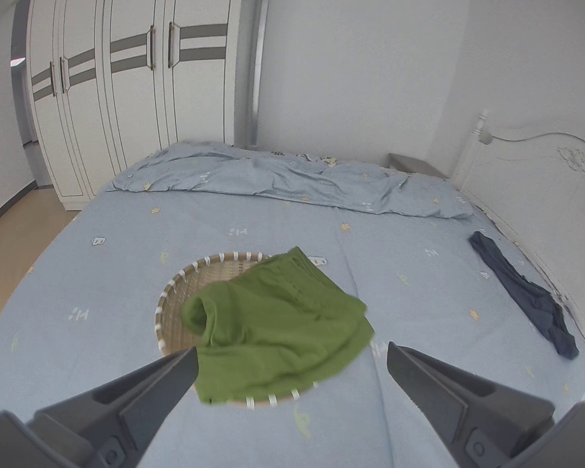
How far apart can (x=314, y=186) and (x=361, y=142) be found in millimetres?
1167

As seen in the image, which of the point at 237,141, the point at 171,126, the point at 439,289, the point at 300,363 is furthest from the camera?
the point at 237,141

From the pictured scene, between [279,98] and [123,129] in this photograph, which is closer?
[123,129]

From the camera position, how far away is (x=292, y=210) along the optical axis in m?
0.69

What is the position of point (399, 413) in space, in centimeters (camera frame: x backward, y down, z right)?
(-24.7, 29.0, 17.7)

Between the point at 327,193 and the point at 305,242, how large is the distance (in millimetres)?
277

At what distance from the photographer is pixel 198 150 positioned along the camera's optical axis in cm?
87.7

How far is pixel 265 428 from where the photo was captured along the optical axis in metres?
0.22

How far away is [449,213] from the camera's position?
2.705 ft

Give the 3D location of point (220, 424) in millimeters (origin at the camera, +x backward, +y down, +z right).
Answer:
(-219, 268, -104)

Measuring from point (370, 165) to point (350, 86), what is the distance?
0.87 metres

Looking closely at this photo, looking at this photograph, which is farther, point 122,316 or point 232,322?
point 122,316

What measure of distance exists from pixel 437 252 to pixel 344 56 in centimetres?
149.3

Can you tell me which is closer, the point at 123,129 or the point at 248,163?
the point at 248,163

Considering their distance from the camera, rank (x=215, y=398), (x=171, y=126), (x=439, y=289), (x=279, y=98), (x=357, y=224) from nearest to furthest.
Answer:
(x=215, y=398)
(x=439, y=289)
(x=357, y=224)
(x=171, y=126)
(x=279, y=98)

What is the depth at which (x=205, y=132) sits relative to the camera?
1.07 meters

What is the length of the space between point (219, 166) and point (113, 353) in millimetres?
679

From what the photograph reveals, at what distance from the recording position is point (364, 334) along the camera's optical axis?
286 millimetres

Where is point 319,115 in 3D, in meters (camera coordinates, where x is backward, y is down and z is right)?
(-1.501, -0.917, 0.211)

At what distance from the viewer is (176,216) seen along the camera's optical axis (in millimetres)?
591

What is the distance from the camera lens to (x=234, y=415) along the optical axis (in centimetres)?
23.3

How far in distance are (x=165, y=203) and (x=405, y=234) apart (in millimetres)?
827

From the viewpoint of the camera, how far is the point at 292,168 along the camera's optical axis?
0.80 meters
